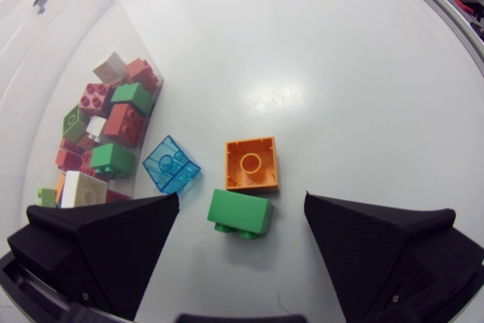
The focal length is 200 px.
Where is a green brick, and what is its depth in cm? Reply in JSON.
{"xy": [241, 215], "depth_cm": 10.4}
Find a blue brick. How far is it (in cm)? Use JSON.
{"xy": [170, 163], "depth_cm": 14.0}
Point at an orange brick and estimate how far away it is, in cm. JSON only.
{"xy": [251, 163], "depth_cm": 13.0}
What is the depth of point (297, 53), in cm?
17.8
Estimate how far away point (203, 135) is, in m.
0.167
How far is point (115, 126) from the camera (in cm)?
14.5
